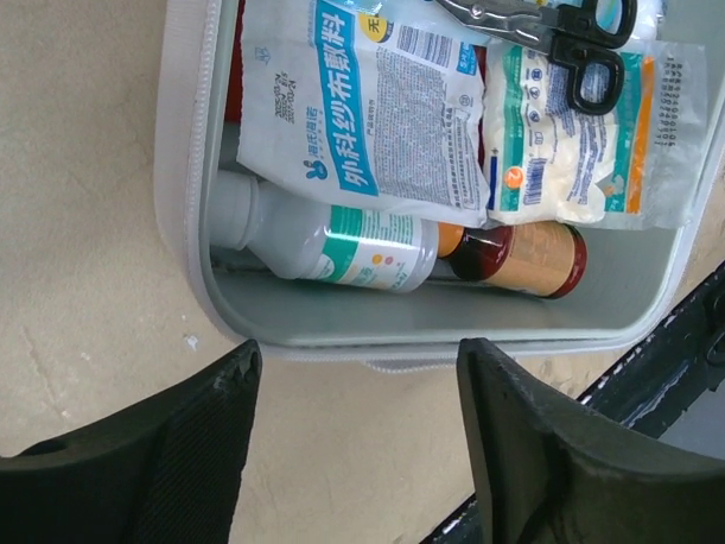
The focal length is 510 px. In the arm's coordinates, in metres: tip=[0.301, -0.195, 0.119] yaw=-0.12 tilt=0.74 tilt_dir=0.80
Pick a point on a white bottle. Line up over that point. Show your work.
White bottle: at (319, 241)
Spot straight below the gripper: (295, 289)
Error right in the image ≈ 0.009 m
Error up in the image ≈ 0.020 m
Image right, in the arm's axes = (cos(yaw), sin(yaw)) = (cos(-0.12), sin(-0.12)) = (0.993, -0.120)
Image up, in the arm's axes = (-sin(yaw), cos(yaw)) = (0.120, 0.993)
Move = error right * image right + error up * image up = 0.009 * (0.993, -0.120) + 0.020 * (0.120, 0.993) = (0.011, 0.019) m
Target = tip + move = (0.301, -0.195) + (0.011, 0.019) = (0.312, -0.176) m
Length of the move = sqrt(0.011^2 + 0.019^2) = 0.022 m
Lined up already (within 0.02 m)? 0.022 >= 0.02, so no
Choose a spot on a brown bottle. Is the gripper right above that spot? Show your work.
Brown bottle: at (526, 258)
Spot straight below the gripper: (295, 289)
Error right in the image ≈ 0.119 m
Error up in the image ≈ 0.000 m
Image right, in the arm's axes = (cos(yaw), sin(yaw)) = (cos(-0.12), sin(-0.12)) = (0.993, -0.120)
Image up, in the arm's axes = (-sin(yaw), cos(yaw)) = (0.120, 0.993)
Move = error right * image right + error up * image up = 0.119 * (0.993, -0.120) + 0.000 * (0.120, 0.993) = (0.118, -0.014) m
Target = tip + move = (0.301, -0.195) + (0.118, -0.014) = (0.419, -0.209) m
Length of the move = sqrt(0.118^2 + (-0.014)^2) = 0.119 m
Lined up (within 0.02 m)? 0.119 >= 0.02, so no
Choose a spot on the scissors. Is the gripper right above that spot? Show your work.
Scissors: at (560, 32)
Spot straight below the gripper: (295, 289)
Error right in the image ≈ 0.127 m
Error up in the image ≈ 0.105 m
Image right, in the arm's axes = (cos(yaw), sin(yaw)) = (cos(-0.12), sin(-0.12)) = (0.993, -0.120)
Image up, in the arm's axes = (-sin(yaw), cos(yaw)) = (0.120, 0.993)
Move = error right * image right + error up * image up = 0.127 * (0.993, -0.120) + 0.105 * (0.120, 0.993) = (0.139, 0.089) m
Target = tip + move = (0.301, -0.195) + (0.139, 0.089) = (0.440, -0.106) m
Length of the move = sqrt(0.139^2 + 0.089^2) = 0.165 m
Lined up (within 0.02 m)? 0.165 >= 0.02, so no
